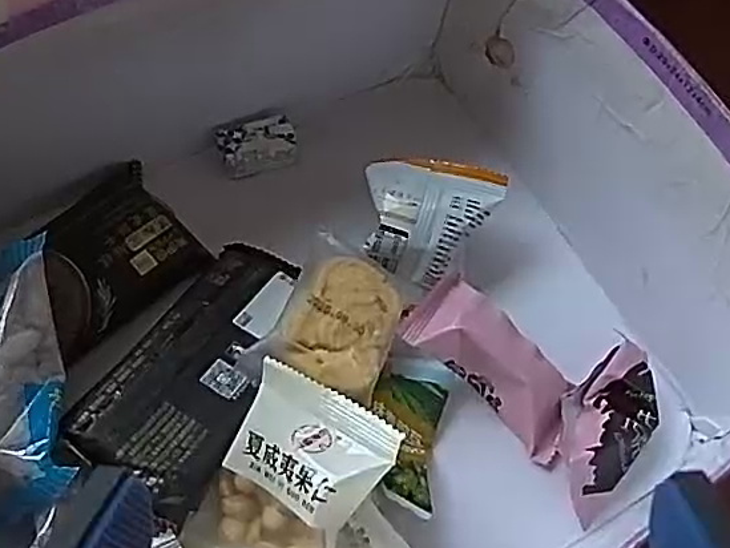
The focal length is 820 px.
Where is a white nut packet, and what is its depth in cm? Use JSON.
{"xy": [305, 488], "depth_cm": 24.9}
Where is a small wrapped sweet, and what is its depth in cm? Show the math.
Pixel: (261, 142)
Edge pixels: (217, 154), (296, 135)
Span in the image = √((296 − 217)² + (154 − 135)²) = 81 px
Actual span ≈ 3.8 cm
Depth = focal length × actual span ÷ span in the image = 820 × 3.8 ÷ 81 = 38.5 cm
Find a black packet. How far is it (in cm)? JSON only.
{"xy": [178, 389], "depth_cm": 28.3}
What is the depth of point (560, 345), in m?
0.355
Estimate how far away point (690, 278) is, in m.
0.320
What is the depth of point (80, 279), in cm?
31.9
